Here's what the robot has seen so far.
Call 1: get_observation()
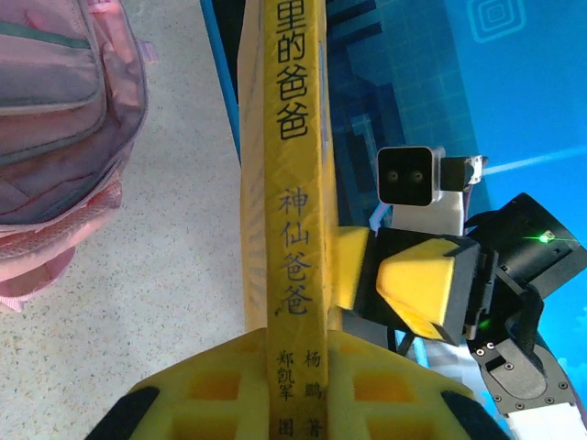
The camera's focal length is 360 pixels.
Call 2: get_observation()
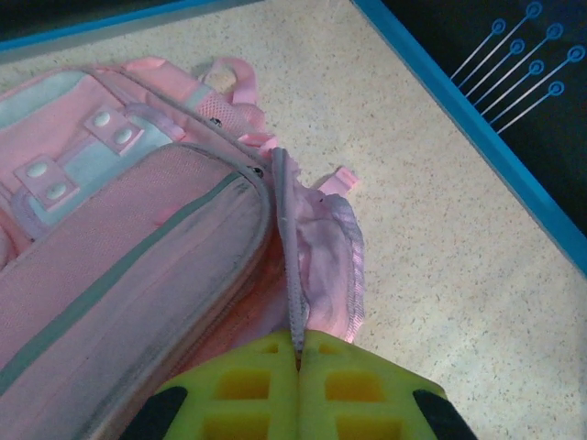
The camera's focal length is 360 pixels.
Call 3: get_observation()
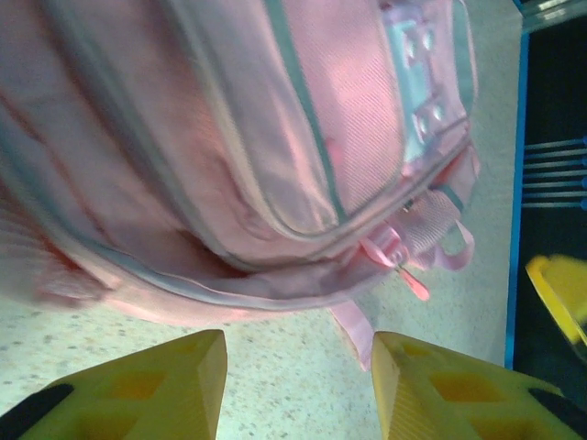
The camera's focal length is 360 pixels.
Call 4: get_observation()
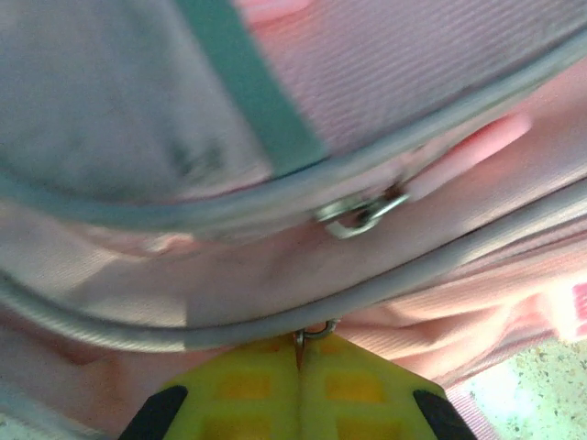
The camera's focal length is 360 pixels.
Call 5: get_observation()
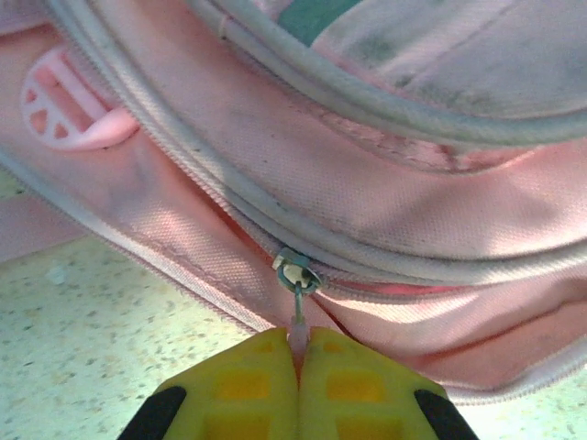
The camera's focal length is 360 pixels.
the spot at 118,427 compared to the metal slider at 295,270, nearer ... The metal slider at 295,270
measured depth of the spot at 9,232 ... 15 centimetres
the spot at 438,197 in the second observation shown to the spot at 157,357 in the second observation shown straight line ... 38 centimetres
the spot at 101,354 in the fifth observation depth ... 16 centimetres
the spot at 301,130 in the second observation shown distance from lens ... 43 centimetres
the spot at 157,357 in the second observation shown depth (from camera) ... 17 centimetres
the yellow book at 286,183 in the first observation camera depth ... 7 centimetres
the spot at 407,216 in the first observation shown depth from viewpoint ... 26 centimetres
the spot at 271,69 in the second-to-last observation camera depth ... 7 centimetres
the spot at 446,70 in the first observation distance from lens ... 60 centimetres
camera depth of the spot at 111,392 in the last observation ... 16 centimetres
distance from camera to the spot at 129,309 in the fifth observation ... 16 centimetres
